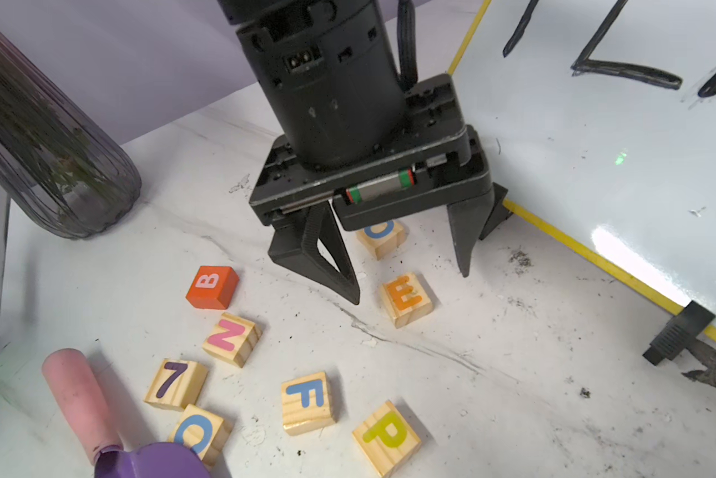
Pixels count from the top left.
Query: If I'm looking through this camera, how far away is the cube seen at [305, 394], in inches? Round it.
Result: approx. 9 inches
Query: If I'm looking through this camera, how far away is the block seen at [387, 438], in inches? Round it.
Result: approx. 8 inches
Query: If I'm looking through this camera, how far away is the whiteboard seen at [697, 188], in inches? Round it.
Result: approx. 8 inches
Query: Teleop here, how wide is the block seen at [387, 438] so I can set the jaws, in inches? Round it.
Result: approx. 1 inch
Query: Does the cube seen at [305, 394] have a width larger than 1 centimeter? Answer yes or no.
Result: yes
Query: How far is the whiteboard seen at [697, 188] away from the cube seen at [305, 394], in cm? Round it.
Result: approx. 26 centimeters
